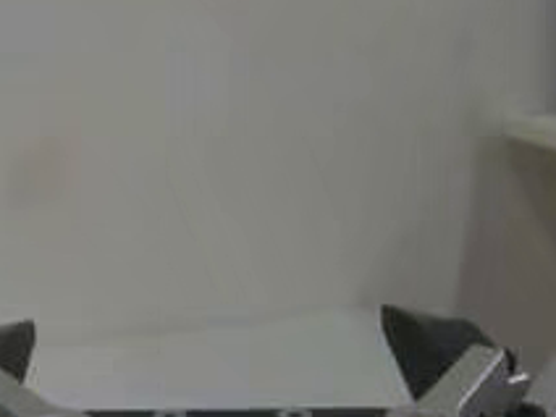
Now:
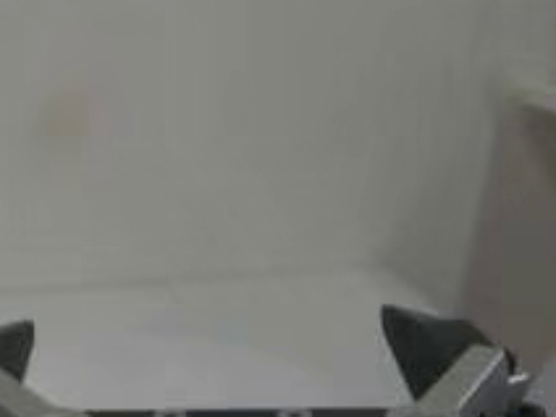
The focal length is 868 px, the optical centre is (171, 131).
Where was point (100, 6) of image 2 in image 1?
[74, 55]
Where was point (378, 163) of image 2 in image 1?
[361, 202]
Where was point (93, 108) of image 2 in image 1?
[70, 158]
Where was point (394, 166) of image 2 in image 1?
[377, 203]
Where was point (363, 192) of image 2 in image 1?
[347, 231]
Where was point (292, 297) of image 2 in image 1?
[279, 342]
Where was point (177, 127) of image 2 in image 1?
[155, 173]
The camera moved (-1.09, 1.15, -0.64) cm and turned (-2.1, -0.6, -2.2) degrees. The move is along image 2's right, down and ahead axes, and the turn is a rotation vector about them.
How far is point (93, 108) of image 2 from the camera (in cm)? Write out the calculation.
Same point in image 1: (70, 158)
Lens distortion: small
With the camera's turn undone = (70, 158) rotated by (2.1, 0.6, 2.2) degrees = (79, 122)
Shift in x = 79 - 93 = -14 px
Pixels from centre = 79 - 171 = -92 px
Depth = (focal length * move right - pixels from centre * move ahead) / shift = (868 * (-1.09) - (-92) * (-0.64)) / (-14) = (-946.12 - 58.88) / (-14) = -1005 / (-14) = 71.8 cm
